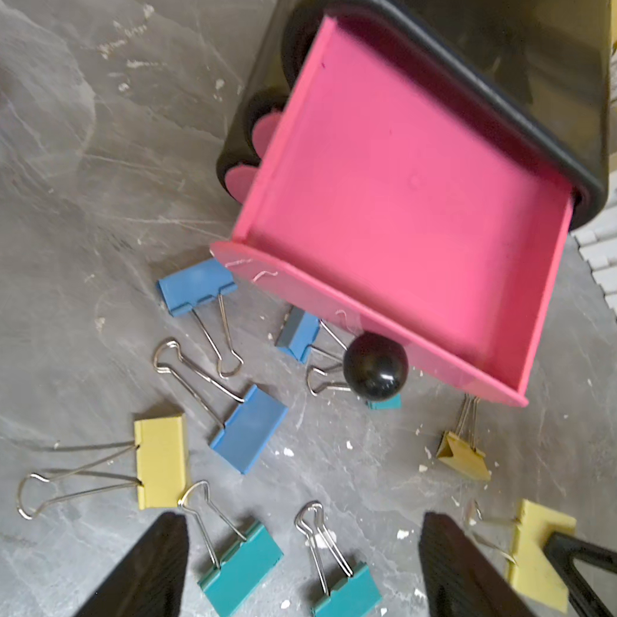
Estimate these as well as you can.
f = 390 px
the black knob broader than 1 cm yes
